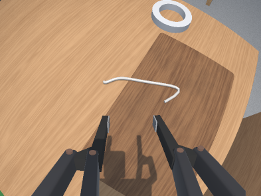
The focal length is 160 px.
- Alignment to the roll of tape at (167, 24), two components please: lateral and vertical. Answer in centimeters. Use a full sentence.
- Move 10.9 cm right and 13.2 cm up to align with the roll of tape.
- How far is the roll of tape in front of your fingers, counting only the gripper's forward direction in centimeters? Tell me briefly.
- The roll of tape: 25.7 cm.
